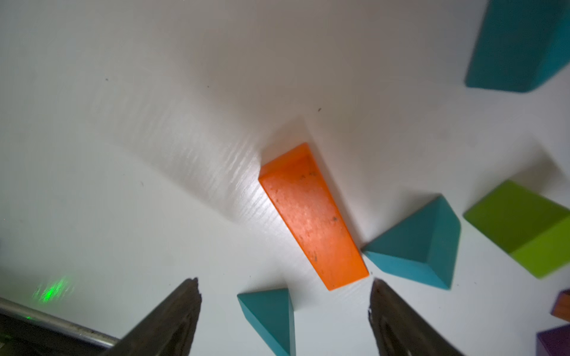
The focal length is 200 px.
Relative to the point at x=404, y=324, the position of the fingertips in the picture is higher.
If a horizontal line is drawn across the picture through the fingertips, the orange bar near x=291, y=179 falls above it.
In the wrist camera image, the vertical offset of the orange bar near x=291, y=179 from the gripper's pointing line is 4.3 centimetres up.
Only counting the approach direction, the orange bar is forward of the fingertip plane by 2.4 centimetres.
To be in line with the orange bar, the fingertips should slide 0.4 centimetres right.
